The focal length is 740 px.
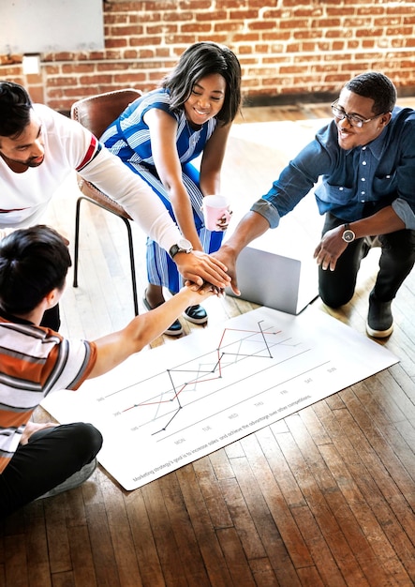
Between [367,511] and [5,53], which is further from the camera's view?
[5,53]

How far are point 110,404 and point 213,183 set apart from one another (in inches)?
37.0

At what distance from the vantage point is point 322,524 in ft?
6.73

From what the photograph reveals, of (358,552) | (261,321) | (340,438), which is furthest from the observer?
(261,321)

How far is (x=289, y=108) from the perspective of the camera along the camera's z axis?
5230mm

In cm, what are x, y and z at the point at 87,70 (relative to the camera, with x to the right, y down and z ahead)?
(-78, -145, 484)

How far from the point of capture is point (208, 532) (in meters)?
2.03

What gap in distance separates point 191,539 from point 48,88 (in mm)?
3594

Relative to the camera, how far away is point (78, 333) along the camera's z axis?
9.30 ft

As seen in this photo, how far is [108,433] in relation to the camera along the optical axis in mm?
2316

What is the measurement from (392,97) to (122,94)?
109 centimetres

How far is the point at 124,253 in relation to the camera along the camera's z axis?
3385 mm

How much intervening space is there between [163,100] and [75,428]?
128 cm

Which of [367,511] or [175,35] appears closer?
[367,511]

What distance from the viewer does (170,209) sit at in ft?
9.03

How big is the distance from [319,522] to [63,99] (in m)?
3.66

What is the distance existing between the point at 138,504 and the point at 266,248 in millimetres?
1174

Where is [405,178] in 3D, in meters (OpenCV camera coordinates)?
(0.71, -0.41, 2.67)

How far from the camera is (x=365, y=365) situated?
2666 millimetres

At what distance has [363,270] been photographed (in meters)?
3.33

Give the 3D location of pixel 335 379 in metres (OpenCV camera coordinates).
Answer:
(0.45, 0.30, 2.59)

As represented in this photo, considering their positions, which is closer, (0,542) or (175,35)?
(0,542)

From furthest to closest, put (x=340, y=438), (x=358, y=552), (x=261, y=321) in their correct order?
(x=261, y=321) > (x=340, y=438) > (x=358, y=552)
